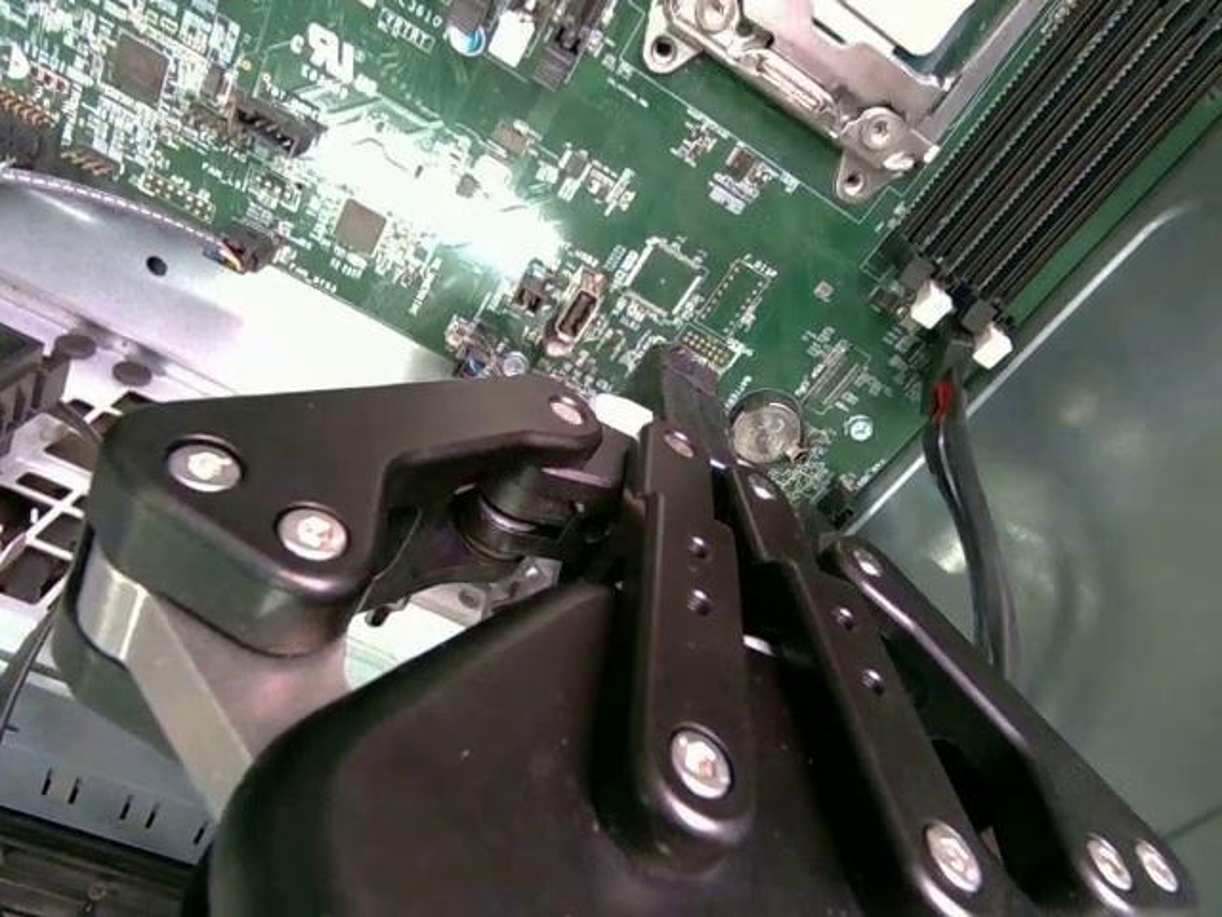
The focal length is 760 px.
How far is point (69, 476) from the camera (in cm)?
18.9
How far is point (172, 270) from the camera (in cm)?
20.7
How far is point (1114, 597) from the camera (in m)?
0.17
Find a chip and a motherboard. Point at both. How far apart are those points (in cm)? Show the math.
Chip: at (138, 65), depth: about 17.3 cm
Motherboard: at (554, 186), depth: about 18.6 cm
Difference across the image: about 9.8 cm
Depth difference = 18.6 - 17.3 = 1.3 cm
Distance = sqrt(difference across the image^2 + depth difference^2) = sqrt(9.8^2 + 1.3^2) = 9.9 cm
